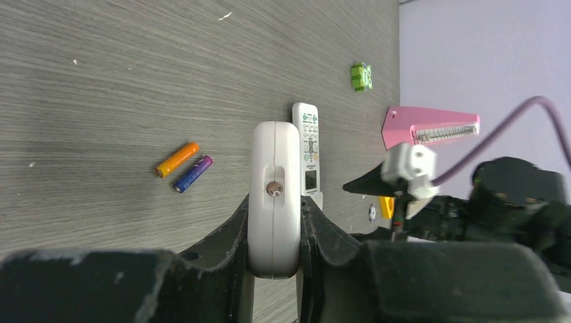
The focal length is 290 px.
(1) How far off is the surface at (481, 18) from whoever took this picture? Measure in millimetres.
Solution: 768 mm.
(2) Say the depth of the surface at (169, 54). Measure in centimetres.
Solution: 25.2 cm.
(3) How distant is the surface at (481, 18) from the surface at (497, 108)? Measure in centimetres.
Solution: 24.6 cm.
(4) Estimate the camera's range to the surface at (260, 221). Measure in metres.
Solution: 0.094 m.
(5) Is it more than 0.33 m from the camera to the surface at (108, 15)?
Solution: No.
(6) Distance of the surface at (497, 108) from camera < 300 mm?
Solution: No.
